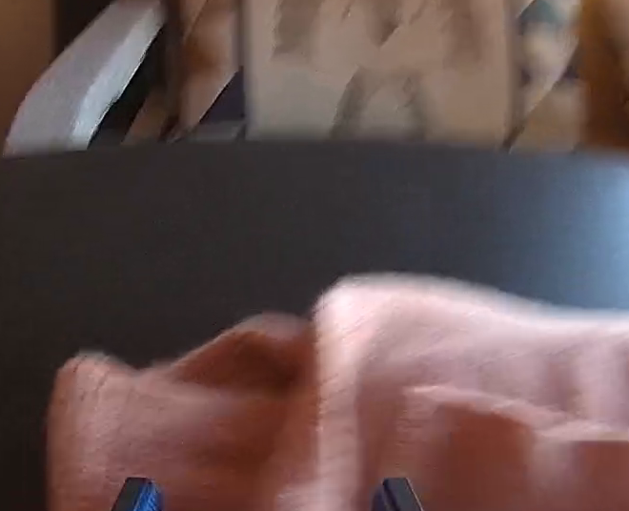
depth of pixel (598, 106) ... 750mm
depth of pixel (16, 267) ... 251mm
pixel (278, 235) distance from viewpoint ... 273mm
pixel (97, 113) depth from viewpoint ... 457mm
